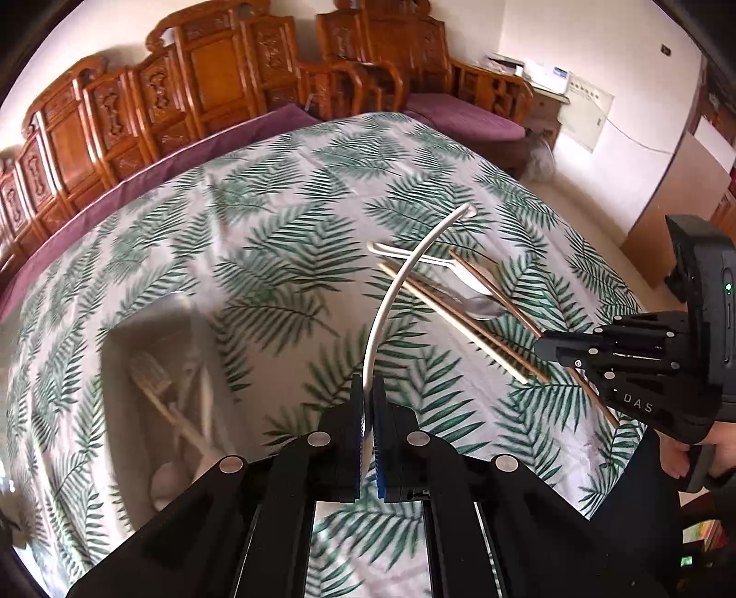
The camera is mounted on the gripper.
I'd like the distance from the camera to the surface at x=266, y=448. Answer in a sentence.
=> The range from the camera to the surface at x=266, y=448 is 7.9 inches.
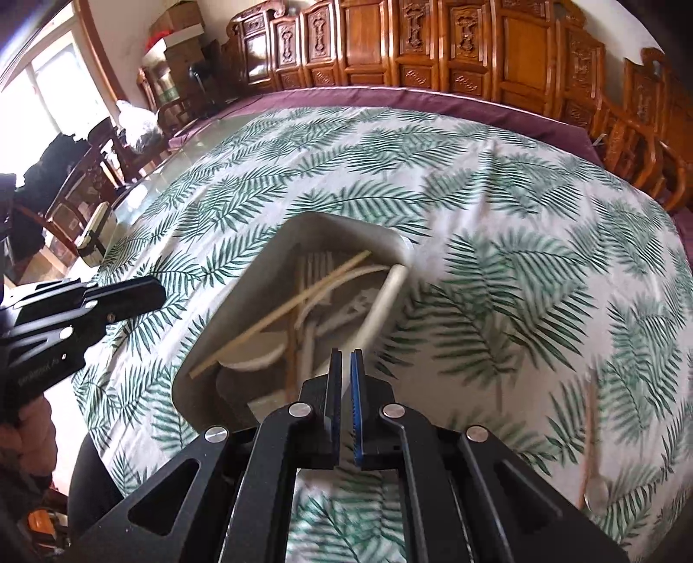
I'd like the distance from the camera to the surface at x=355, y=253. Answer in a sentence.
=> The range from the camera to the surface at x=355, y=253 is 9.8 inches.
